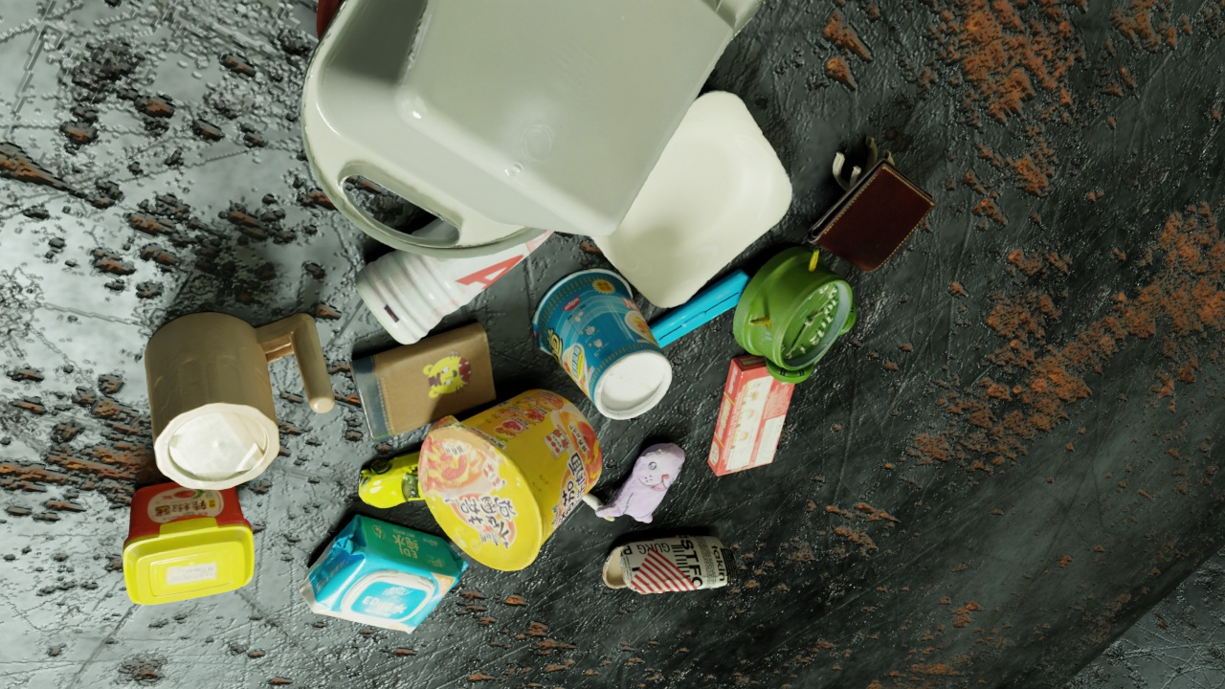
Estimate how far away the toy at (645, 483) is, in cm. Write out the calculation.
Endpoints: (671, 443), (609, 520)
Physical span ≈ 10.7 cm
Span in the image = √((671 - 609)² + (520 - 443)²) = 99 px
Focal length ≈ 880 px
Depth = focal length × physical span / span in the image = 880 × 10.7 / 99 = 95.1 cm
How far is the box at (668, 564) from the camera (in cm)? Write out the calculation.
Endpoints: (602, 570), (732, 559)
Physical span ≈ 15.5 cm
Span in the image = √((732 - 602)² + (570 - 559)²) = 130 px
Depth = focal length × physical span / span in the image = 880 × 15.5 / 130 = 104.9 cm
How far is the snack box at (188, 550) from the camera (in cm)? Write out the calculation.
Endpoints: (123, 545), (254, 545)
Physical span ≈ 10.4 cm
Span in the image = 254 - 123 = 131 px
Depth = focal length × physical span / span in the image = 880 × 10.4 / 131 = 69.9 cm
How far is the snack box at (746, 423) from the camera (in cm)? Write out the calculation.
Endpoints: (755, 356), (725, 475)
Physical span ≈ 13.5 cm
Span in the image = √((755 - 725)² + (475 - 356)²) = 123 px
Depth = focal length × physical span / span in the image = 880 × 13.5 / 123 = 96.6 cm
